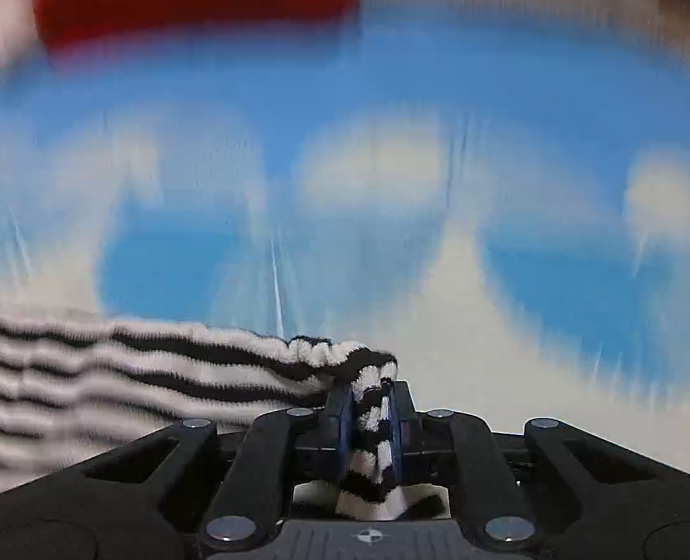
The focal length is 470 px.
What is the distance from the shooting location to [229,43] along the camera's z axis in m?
0.70

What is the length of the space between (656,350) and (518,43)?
2.032 feet

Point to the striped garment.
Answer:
(28, 381)

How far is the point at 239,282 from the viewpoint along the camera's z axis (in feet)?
1.03

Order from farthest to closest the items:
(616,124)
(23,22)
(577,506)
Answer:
(23,22), (616,124), (577,506)

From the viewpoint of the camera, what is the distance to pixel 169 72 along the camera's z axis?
621mm

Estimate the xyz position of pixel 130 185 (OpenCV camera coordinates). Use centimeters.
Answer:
(-20.3, -8.8, 40.7)

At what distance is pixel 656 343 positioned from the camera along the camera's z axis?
25.9 cm

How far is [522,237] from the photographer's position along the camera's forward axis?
335 mm

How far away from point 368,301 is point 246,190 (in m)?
0.16

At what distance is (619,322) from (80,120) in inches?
25.14

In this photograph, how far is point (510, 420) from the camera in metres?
0.23

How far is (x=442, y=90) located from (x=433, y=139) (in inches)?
5.21

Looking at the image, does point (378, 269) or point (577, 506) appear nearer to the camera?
point (577, 506)

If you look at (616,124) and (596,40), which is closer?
(616,124)

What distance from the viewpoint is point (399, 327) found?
0.28 metres

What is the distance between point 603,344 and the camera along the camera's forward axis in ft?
0.86

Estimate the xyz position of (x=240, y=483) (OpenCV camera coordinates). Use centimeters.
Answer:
(-1.7, 3.2, 6.9)
